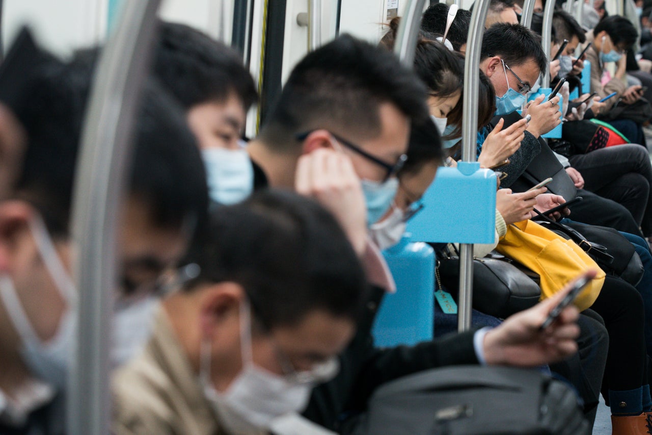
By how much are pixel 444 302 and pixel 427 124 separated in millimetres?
1274

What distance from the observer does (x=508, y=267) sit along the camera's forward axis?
4.95m

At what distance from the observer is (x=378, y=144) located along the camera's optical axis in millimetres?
3174

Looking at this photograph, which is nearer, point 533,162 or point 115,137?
point 115,137

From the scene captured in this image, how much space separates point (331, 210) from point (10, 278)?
1.04 m

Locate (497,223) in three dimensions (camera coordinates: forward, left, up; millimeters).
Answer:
(5007, -503, -18)

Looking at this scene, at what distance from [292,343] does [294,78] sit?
1.27 metres

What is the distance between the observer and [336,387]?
3050 mm

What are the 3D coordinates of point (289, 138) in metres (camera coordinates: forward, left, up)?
(3.23, 0.07, 0.15)

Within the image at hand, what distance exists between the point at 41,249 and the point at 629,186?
7.67 m

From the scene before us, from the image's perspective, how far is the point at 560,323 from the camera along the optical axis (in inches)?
114

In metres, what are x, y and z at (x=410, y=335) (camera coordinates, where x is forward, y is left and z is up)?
(3.85, -0.19, -0.26)

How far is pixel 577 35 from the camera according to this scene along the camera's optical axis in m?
11.2

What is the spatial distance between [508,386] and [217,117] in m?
0.67

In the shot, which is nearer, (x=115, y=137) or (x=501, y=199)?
(x=115, y=137)

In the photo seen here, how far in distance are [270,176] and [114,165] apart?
5.38 feet

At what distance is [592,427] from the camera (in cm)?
506

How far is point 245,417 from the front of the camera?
2.25 metres

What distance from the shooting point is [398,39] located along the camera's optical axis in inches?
158

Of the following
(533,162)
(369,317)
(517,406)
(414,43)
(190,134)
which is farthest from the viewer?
(533,162)

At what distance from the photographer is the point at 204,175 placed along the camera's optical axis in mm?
2047

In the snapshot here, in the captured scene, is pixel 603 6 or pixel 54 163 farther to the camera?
pixel 603 6

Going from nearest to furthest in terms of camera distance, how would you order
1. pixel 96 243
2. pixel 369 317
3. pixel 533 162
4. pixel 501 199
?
pixel 96 243, pixel 369 317, pixel 501 199, pixel 533 162
